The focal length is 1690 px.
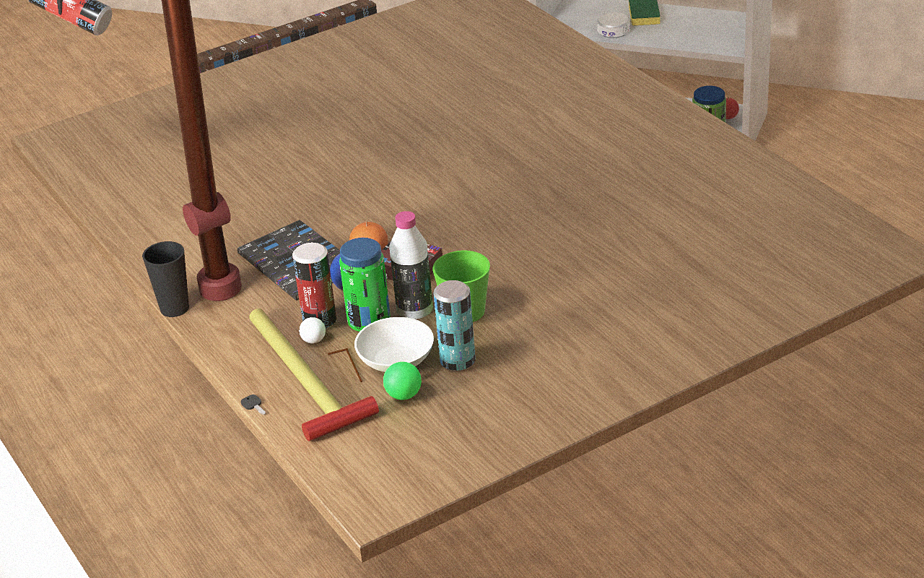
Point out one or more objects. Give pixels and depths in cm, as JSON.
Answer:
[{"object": "bottle", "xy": [410, 269], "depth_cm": 255.8}, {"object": "ball", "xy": [312, 330], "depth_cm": 255.4}]

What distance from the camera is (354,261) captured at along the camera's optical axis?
2512mm

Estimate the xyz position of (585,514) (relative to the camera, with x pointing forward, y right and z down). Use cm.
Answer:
(338.3, 24.8, 45.2)

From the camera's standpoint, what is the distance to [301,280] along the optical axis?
100.44 inches

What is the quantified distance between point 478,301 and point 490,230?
0.831ft

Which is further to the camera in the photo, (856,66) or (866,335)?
(856,66)

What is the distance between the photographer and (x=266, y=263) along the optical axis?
108.14 inches

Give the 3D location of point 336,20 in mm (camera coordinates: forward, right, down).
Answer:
(4534, -339, -721)

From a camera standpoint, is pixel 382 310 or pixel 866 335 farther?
pixel 866 335

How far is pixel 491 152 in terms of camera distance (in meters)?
3.00

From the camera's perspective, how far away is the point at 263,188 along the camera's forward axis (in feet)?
9.68

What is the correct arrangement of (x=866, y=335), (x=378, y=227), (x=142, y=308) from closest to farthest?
1. (x=378, y=227)
2. (x=866, y=335)
3. (x=142, y=308)

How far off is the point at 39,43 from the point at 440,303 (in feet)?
10.47

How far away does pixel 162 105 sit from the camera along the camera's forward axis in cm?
322.0

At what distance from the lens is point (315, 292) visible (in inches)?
100.72

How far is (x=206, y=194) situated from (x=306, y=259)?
0.632ft

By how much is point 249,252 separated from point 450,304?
0.49m

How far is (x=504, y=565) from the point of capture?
3284 millimetres
